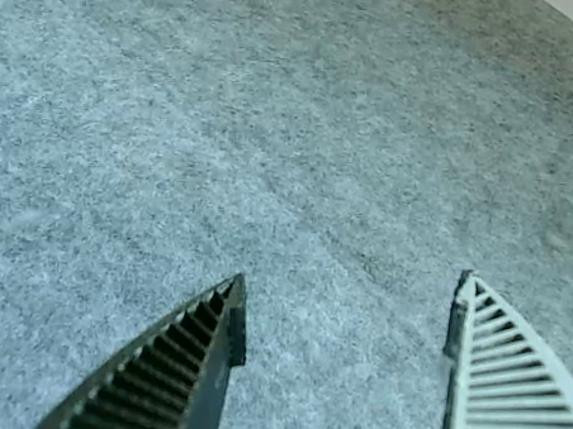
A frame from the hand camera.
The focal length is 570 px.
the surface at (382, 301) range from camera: 22.7cm
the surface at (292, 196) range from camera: 24.9cm
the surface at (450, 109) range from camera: 31.8cm
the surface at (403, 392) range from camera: 20.5cm
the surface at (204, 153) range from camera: 25.2cm
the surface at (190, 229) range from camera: 22.5cm
